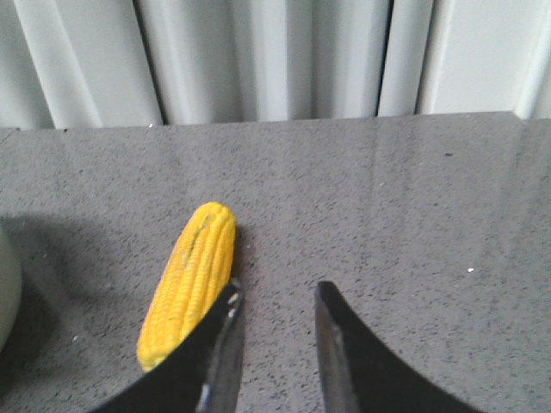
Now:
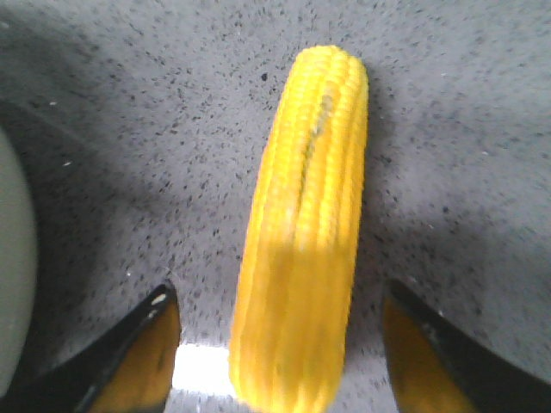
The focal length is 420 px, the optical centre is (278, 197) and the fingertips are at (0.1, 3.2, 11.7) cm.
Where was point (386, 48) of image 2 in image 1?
[250, 219]
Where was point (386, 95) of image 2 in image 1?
[250, 237]
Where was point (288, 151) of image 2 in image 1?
[186, 237]
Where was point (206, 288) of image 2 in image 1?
[129, 341]
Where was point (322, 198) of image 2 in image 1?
[203, 251]
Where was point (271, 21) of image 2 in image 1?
[187, 212]
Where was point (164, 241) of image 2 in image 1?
[103, 318]
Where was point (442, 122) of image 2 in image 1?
[281, 246]
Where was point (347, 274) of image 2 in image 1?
[216, 283]
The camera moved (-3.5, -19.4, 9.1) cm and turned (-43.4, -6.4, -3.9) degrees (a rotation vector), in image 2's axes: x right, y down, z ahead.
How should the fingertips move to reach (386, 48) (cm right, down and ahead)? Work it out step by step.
In image 1: (250, 219)
Lens distortion: small
Without the rotation = (250, 219) rotated by (43.4, 6.4, 3.9) degrees = (310, -161)
Shift in y = -161 - 48 = -209 px
Pixels from centre = -161 - 197 = -358 px
Depth = (focal length * move down - pixels from centre * move ahead) / shift = (420 * (-19.4) - (-358) * 9.1) / (-209) = (-8148 - (-3257.8)) / (-209) = -4890.2 / (-209) = 23.4 cm
Right of the camera = (x - centre x) * depth / focal length = (386 - 278) * 23.4 / 420 = 6.0 cm
Down from the camera = (y - centre y) * depth / focal length = (48 - 197) * 23.4 / 420 = -8.3 cm
Offset = (right, down, depth) - fingertips = (6.0, -8.3, 23.4) - (0.1, 3.2, 11.7) = (5.9, -11.5, 11.7) cm
Would the fingertips close on that exact spot? no
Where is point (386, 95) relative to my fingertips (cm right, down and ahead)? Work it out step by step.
In image 1: (250, 237)
Lens distortion: small
Without the rotation = (250, 237) rotated by (43.4, 6.4, 3.9) degrees = (308, -131)
Shift in y = -131 - 95 = -226 px
Pixels from centre = -131 - 197 = -328 px
Depth = (focal length * move down - pixels from centre * move ahead) / shift = (420 * (-19.4) - (-328) * 9.1) / (-226) = (-8148 - (-2984.8)) / (-226) = -5163.2 / (-226) = 22.8 cm
Right of the camera = (x - centre x) * depth / focal length = (386 - 278) * 22.8 / 420 = 5.9 cm
Down from the camera = (y - centre y) * depth / focal length = (95 - 197) * 22.8 / 420 = -5.5 cm
Offset = (right, down, depth) - fingertips = (5.9, -5.5, 22.8) - (0.1, 3.2, 11.7) = (5.8, -8.7, 11.1) cm
Would the fingertips close on that exact spot? no
